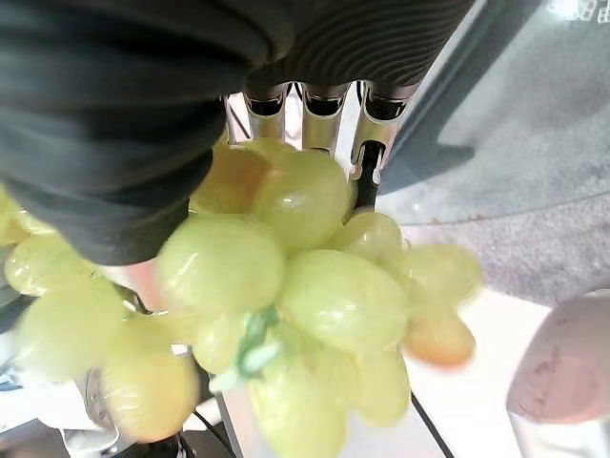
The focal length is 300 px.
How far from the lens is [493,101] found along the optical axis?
1.470 feet

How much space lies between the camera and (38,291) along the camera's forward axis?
0.08 meters

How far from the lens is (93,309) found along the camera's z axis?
73 millimetres

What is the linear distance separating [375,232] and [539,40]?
48.2 centimetres

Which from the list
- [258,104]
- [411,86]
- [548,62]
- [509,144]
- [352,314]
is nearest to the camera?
[352,314]

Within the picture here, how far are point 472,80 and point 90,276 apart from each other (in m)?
0.57

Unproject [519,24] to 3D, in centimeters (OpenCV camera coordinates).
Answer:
(29.8, -28.9, 39.0)

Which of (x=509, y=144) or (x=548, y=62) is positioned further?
(x=509, y=144)

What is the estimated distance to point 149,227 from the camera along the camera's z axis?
5.9 cm

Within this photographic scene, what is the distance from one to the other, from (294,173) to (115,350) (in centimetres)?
6.4

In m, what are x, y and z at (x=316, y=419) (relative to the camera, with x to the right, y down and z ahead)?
(0.005, 0.038, 0.067)

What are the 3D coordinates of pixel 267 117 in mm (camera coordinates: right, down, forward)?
(-11, -57, 134)

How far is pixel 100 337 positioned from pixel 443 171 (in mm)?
619

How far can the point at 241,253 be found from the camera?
68 mm

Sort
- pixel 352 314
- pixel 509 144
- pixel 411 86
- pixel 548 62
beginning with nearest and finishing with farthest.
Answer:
1. pixel 352 314
2. pixel 411 86
3. pixel 548 62
4. pixel 509 144

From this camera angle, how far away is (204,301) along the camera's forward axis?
0.07 metres

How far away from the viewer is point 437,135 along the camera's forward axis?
21.39 inches

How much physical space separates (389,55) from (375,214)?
45 millimetres

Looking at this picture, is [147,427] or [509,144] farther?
[509,144]

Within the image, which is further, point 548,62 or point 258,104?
point 548,62

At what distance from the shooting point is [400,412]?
79 mm

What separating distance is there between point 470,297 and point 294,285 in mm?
53

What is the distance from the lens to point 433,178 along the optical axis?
1.936ft
